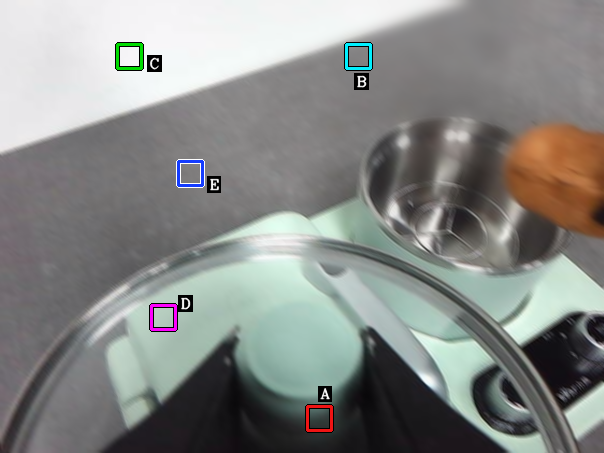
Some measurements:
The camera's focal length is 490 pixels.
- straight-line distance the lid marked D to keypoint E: 369 mm.
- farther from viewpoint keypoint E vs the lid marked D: Keypoint E.
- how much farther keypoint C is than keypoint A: 493 mm.
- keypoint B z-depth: 729 mm.
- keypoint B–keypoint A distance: 701 mm.
